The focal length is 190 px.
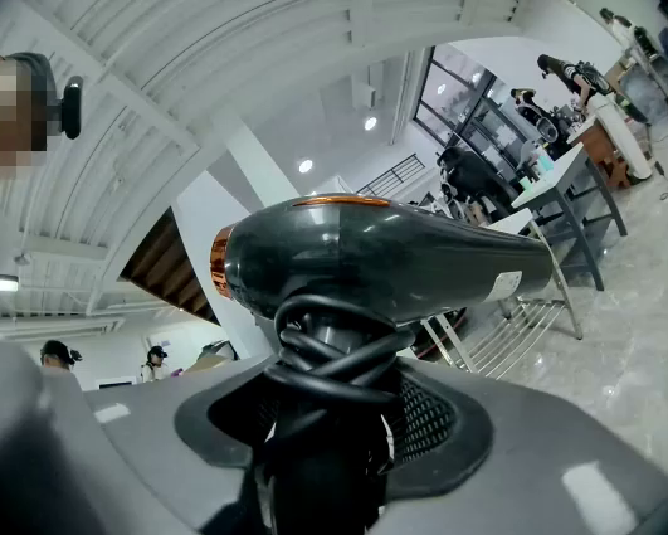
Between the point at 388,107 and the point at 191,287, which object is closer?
the point at 191,287

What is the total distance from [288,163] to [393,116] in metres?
4.09

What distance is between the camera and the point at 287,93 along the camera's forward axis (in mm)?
1319

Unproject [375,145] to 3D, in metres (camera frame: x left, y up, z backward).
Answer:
(-1.654, 4.794, -6.559)

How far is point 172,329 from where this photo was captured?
9.443 ft

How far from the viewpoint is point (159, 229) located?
1.76 m

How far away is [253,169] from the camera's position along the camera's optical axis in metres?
1.15

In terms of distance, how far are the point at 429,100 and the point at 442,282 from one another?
7.53 m

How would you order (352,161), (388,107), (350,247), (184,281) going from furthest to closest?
(352,161), (388,107), (184,281), (350,247)

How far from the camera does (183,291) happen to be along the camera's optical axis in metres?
2.60

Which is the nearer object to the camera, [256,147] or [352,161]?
[256,147]

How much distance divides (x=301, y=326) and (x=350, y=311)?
0.092 feet

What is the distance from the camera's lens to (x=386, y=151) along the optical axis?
663.3 cm

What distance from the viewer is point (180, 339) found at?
290.2 cm

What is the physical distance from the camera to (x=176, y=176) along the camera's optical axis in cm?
133.7

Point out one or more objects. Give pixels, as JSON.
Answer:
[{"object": "handle", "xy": [306, 489]}]

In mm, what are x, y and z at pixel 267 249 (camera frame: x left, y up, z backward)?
(36, 9, -97)

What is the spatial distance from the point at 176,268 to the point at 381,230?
3.29 metres
